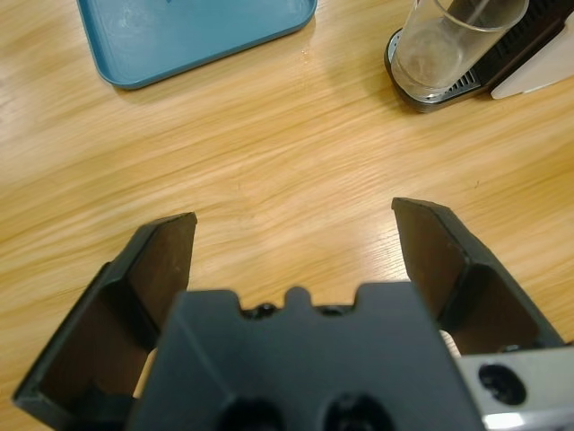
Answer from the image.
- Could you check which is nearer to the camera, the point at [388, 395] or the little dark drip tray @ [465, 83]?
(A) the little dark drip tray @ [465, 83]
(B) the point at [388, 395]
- B
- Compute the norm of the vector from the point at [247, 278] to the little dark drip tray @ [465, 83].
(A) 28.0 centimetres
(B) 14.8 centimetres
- A
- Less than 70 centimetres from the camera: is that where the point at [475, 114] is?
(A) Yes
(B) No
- A
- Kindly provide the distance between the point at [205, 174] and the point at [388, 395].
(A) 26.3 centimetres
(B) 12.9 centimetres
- A
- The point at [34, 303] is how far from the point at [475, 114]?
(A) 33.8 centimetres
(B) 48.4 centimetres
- B
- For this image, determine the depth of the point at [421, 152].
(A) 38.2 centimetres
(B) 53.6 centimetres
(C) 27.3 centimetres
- C
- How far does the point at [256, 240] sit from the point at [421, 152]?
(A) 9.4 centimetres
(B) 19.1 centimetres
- B
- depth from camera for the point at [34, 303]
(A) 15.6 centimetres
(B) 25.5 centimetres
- B
